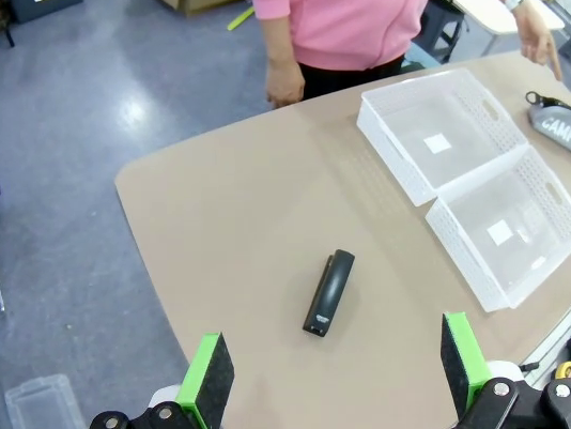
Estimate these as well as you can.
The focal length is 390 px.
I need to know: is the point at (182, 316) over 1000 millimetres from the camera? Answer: No.
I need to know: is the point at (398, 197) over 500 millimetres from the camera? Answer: Yes.
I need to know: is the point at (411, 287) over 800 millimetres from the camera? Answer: No.
